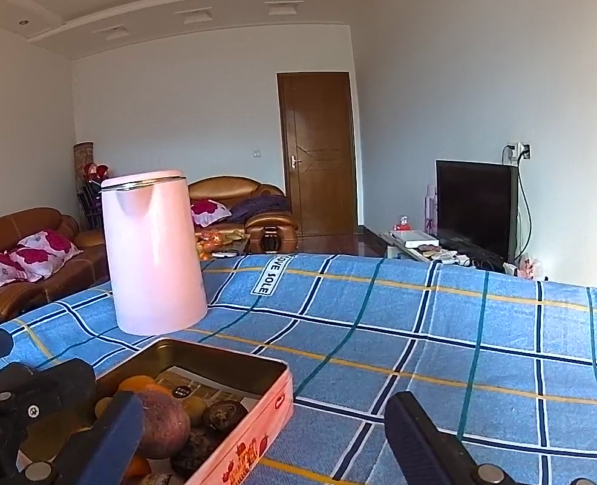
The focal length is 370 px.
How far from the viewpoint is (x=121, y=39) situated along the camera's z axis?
3.672 meters

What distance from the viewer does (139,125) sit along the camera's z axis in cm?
407.8

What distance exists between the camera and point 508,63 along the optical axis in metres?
1.504

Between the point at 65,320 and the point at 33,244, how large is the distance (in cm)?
257.7

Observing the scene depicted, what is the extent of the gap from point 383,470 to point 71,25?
4.472 metres

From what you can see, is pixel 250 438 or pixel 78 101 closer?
pixel 250 438

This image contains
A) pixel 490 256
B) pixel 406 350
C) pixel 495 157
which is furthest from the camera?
pixel 495 157

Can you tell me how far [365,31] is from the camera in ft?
11.978

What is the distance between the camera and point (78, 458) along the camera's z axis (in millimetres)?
66

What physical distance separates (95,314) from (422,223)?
2718 millimetres

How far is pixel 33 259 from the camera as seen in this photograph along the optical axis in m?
2.150

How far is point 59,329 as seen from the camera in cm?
44.0

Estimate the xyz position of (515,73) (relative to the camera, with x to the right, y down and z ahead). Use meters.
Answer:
(1.076, -0.866, 1.472)

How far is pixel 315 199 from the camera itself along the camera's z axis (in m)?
4.583

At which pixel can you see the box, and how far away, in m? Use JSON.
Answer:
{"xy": [234, 460], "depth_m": 0.210}

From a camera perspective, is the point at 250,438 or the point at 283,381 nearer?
the point at 250,438

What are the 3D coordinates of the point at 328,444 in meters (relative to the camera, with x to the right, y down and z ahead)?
(0.026, 0.154, 0.256)

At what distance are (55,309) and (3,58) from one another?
383.2cm
